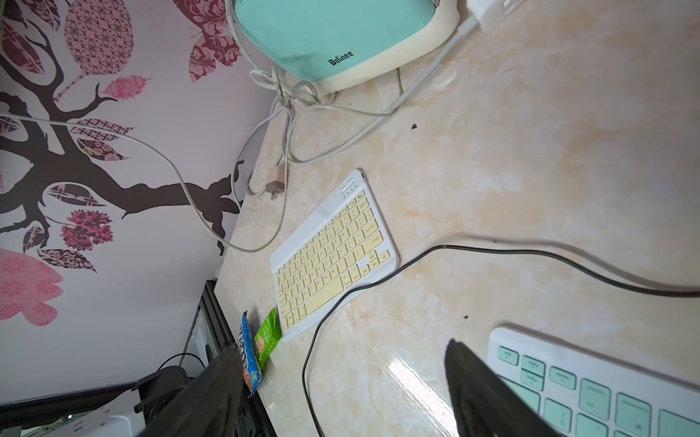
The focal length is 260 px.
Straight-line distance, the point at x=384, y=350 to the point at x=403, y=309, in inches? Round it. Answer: roughly 2in
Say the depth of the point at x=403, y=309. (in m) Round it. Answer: Somewhere near 0.29m.
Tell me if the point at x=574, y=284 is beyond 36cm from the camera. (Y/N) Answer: N
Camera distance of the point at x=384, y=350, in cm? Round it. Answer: Close to 30cm.
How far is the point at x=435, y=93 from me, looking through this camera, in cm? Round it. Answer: About 31cm from the camera.
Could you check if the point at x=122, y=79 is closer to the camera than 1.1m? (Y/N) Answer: Y
